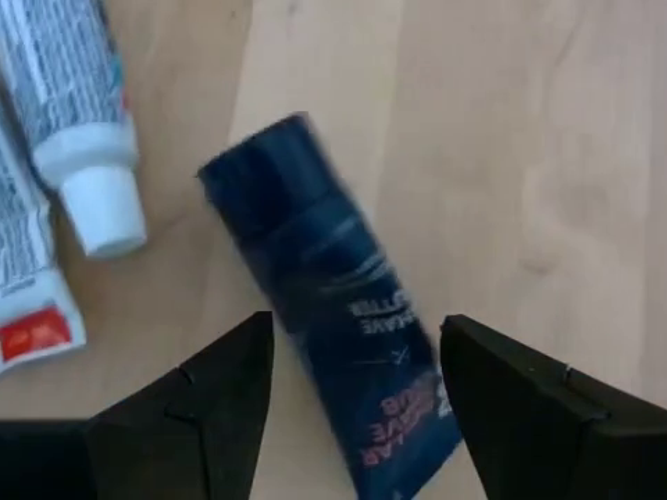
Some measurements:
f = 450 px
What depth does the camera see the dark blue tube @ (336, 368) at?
10.1 cm
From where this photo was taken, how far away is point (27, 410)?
10.7 cm
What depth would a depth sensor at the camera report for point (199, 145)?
12.5 cm
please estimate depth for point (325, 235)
9.5 cm
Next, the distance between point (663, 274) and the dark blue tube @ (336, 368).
12.5 cm
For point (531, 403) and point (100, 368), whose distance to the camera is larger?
point (100, 368)
